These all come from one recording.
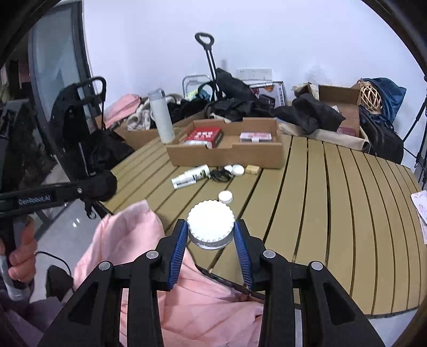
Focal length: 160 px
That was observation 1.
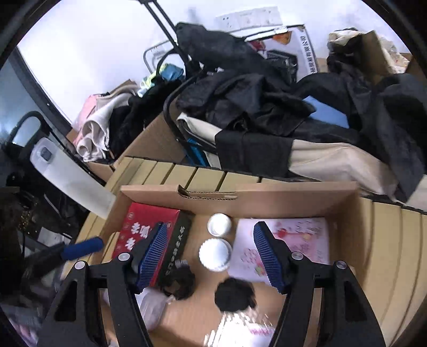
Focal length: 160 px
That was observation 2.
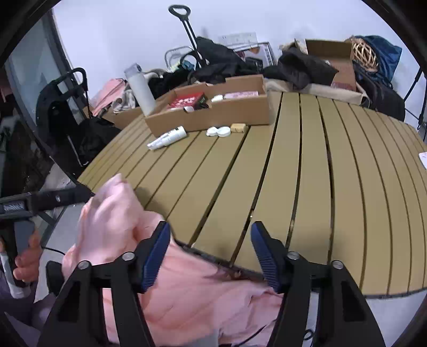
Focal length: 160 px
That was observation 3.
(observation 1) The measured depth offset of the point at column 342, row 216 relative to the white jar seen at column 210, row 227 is 12 cm.
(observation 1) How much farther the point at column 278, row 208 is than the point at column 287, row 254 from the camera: 8 cm.
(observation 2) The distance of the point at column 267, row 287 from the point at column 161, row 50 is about 94 cm.
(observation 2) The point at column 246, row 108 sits 25 cm from the camera.
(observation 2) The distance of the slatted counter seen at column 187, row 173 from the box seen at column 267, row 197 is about 17 cm.
